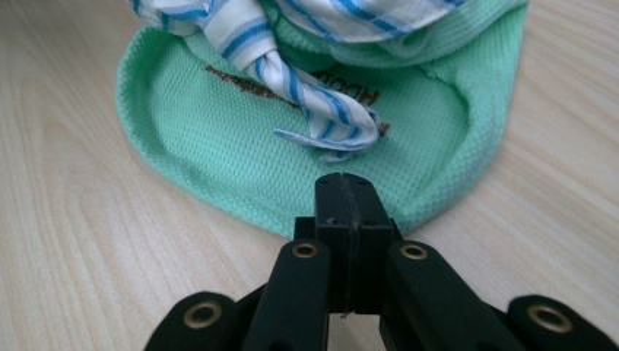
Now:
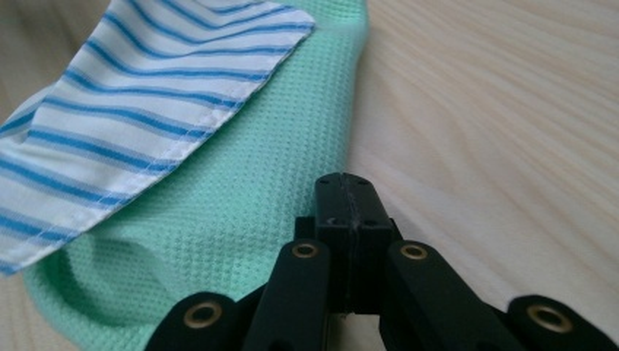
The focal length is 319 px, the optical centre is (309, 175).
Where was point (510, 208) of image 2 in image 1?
[565, 116]
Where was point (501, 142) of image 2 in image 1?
[553, 62]
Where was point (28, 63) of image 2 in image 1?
[99, 14]
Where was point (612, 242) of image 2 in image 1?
out of view
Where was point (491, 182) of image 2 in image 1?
[546, 95]
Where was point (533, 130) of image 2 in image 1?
[584, 51]
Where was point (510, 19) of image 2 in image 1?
out of view
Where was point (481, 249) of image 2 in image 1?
[541, 149]
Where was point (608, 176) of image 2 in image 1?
out of view
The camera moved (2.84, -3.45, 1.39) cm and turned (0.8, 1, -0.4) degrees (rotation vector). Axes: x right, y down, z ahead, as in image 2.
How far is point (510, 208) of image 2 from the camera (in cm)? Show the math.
In image 1: (565, 116)
Lens distortion: small
Without the rotation = (565, 116) rotated by (-0.8, -1, 0.4) degrees = (556, 123)
Shift in y = 123 − 208 = -85 px
Pixels from centre = 123 − 175 = -52 px
Depth = (focal length × move down − pixels from centre × move ahead) / shift = (319 × (-3.45) − (-52) × 1.39) / (-85) = (-1100.55 − (-72.28)) / (-85) = -1028.27 / (-85) = 12.1 cm
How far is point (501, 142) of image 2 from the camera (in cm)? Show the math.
In image 1: (553, 62)
Lens distortion: small
Without the rotation = (553, 62) rotated by (-0.8, -1, 0.4) degrees = (544, 70)
Shift in y = 70 − 142 = -72 px
Pixels from centre = 70 − 175 = -105 px
Depth = (focal length × move down − pixels from centre × move ahead) / shift = (319 × (-3.45) − (-105) × 1.39) / (-72) = (-1100.55 − (-145.95)) / (-72) = -954.6 / (-72) = 13.3 cm
